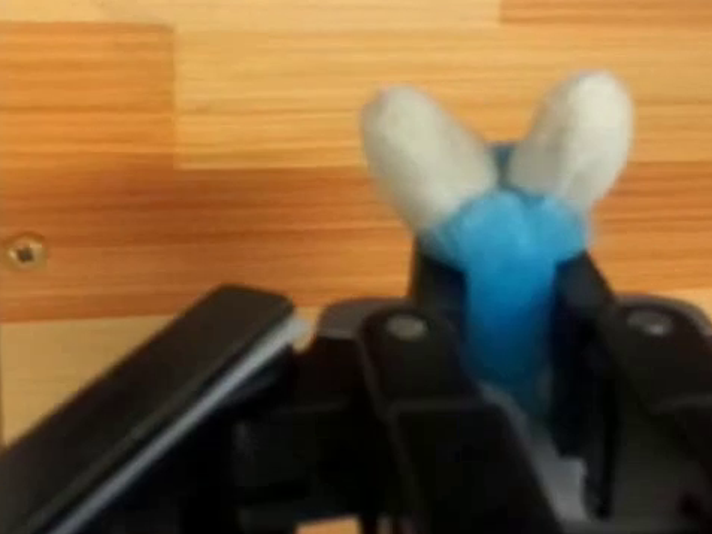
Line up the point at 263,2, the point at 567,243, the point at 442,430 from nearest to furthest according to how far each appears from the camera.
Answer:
the point at 442,430 → the point at 567,243 → the point at 263,2

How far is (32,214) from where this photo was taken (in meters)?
0.231

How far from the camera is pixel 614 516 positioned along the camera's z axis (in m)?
0.131

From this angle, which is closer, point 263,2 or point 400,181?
point 400,181

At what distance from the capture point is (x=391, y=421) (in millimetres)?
106

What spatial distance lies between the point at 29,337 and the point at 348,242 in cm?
7.4

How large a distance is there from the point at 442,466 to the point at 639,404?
1.07 inches

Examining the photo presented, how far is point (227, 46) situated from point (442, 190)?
8.7cm

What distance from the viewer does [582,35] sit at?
248mm

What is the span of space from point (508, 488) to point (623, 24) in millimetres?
179

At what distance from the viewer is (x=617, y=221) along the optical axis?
0.268 m

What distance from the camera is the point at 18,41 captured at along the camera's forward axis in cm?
21.6

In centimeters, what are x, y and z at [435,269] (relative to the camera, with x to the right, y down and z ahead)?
(1.1, 0.0, 15.3)

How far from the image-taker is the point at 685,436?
0.336 feet

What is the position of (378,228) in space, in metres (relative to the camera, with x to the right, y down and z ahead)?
(0.005, -0.009, 0.253)

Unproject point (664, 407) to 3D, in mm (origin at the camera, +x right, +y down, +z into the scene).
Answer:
(29, 13, 107)

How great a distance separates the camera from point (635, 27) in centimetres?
25.1

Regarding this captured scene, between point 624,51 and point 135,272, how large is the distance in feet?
0.403

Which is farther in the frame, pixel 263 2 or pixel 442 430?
pixel 263 2

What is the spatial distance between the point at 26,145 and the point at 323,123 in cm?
6.4

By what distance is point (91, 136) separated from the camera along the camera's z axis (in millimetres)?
229

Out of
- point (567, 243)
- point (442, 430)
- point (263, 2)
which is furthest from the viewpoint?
point (263, 2)
